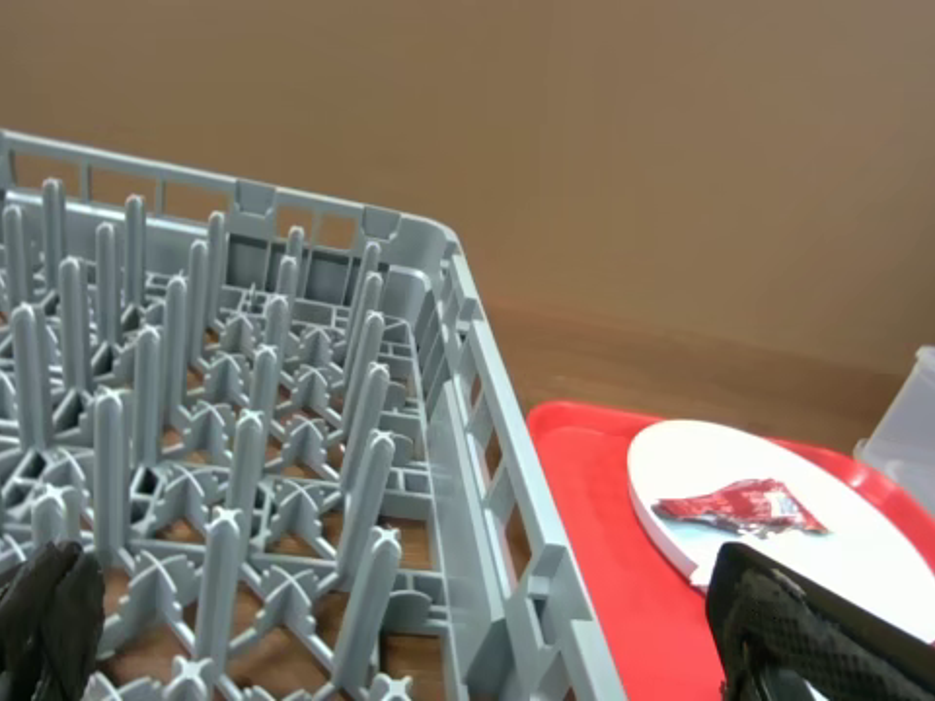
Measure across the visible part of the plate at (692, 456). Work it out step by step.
True span ≈ 18.9 cm
Edge pixels: (630, 488), (920, 556)
Span in pixels = √((920 − 630)² + (556 − 488)²) = 298 px
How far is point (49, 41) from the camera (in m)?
0.51
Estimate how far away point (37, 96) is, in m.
0.53
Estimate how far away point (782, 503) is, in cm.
41.7
